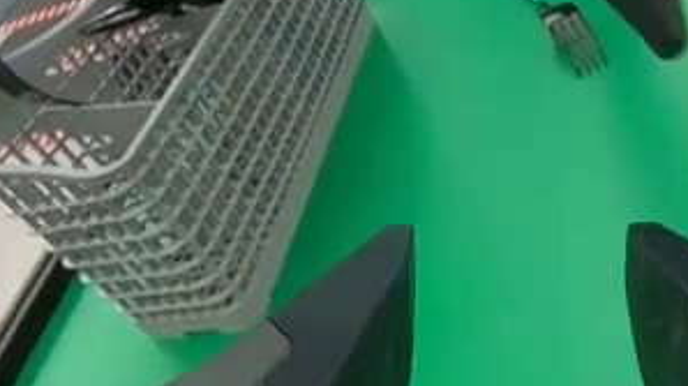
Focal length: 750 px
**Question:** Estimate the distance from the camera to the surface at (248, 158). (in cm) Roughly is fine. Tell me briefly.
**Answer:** 45cm, roughly.

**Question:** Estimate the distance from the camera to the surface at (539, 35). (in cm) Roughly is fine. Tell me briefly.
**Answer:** 51cm, roughly.

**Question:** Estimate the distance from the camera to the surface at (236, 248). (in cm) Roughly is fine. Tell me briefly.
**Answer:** 44cm, roughly.

